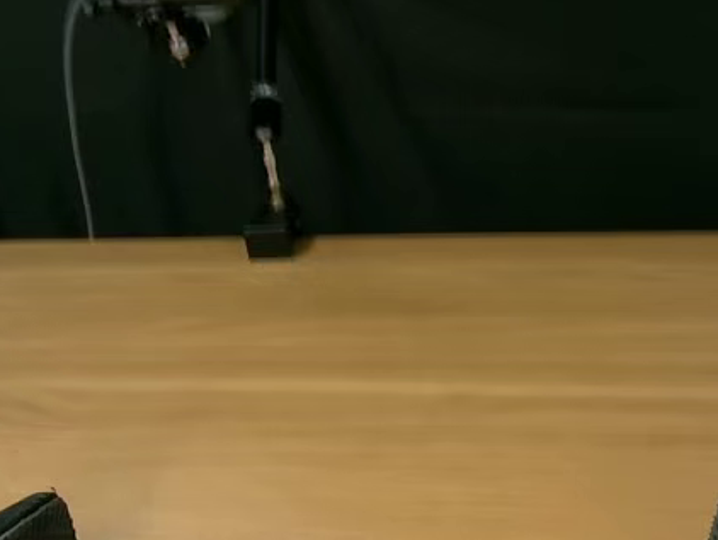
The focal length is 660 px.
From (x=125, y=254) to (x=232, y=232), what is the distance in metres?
0.170

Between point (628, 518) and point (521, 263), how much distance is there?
0.288 metres

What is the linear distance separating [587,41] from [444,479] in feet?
1.533

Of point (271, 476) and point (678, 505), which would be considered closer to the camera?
point (678, 505)

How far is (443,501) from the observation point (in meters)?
0.375

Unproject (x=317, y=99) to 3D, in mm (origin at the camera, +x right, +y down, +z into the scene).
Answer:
(-46, -192, 757)

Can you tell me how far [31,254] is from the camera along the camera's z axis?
729 millimetres

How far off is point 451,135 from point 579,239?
0.631ft

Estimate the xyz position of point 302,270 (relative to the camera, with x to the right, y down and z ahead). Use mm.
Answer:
(-53, 0, 634)

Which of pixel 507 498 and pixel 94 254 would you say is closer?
pixel 507 498

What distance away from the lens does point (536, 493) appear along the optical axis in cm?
37.3

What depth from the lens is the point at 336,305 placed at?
0.571 metres

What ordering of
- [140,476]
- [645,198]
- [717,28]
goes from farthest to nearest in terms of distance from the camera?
[645,198] > [717,28] > [140,476]

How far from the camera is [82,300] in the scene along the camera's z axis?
62.9 cm

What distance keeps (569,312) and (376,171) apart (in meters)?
0.329

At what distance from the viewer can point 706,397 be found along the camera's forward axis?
42.3 cm

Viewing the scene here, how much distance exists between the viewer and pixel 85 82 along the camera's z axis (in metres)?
0.803

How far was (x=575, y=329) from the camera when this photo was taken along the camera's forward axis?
19.81 inches

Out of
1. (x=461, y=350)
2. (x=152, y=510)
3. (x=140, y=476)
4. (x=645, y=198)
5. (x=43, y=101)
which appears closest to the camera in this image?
(x=152, y=510)

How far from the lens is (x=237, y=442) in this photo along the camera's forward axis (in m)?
0.438

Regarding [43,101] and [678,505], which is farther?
[43,101]

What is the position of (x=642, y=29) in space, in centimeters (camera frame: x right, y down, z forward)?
(27.2, -23.1, 62.6)

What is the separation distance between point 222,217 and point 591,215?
445 mm
